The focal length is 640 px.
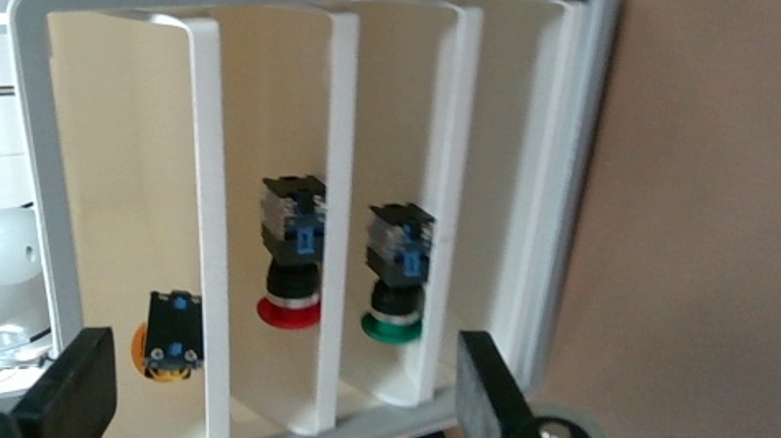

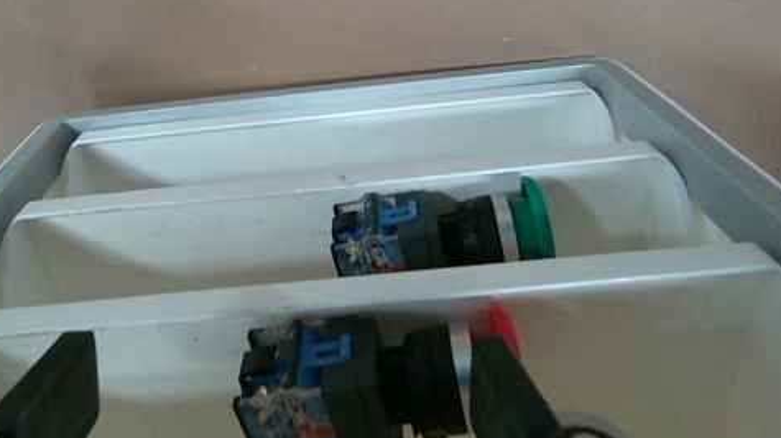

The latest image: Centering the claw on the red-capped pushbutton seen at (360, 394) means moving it 20 mm right and 6 mm down.
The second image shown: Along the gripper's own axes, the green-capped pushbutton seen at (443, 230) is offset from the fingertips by 53 mm right, 21 mm up and 66 mm forward.
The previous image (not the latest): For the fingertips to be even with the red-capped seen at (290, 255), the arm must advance 165 mm.
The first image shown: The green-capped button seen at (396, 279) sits 207 mm from the gripper's fingertips.
